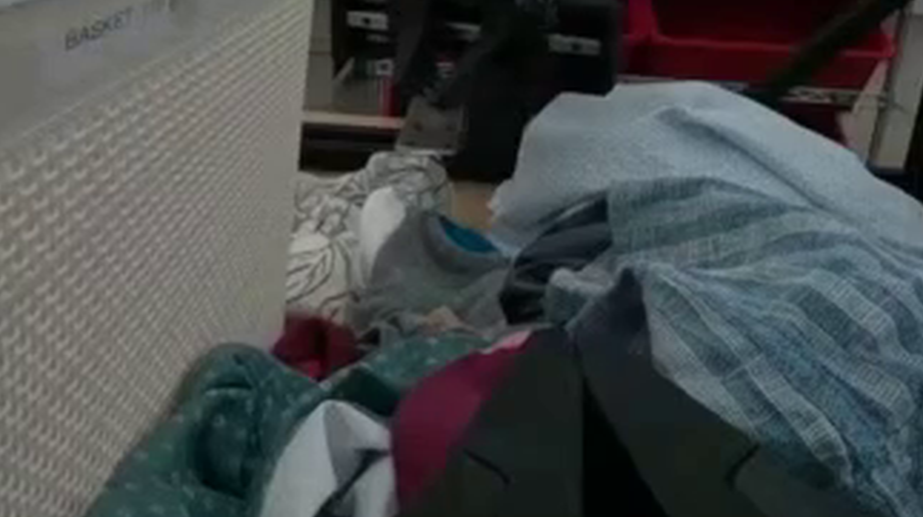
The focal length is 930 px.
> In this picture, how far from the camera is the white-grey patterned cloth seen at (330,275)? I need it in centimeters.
45.2
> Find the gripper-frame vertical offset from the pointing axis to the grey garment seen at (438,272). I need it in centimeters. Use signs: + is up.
-12.5
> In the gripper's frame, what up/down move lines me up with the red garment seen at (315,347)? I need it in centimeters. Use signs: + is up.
-13.1
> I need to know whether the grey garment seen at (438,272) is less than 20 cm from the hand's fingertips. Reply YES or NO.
NO
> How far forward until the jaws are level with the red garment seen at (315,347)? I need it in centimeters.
25.0
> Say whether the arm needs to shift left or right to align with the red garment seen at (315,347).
left
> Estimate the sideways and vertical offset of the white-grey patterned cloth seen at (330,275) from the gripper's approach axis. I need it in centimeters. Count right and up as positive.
(-9.4, -12.8)
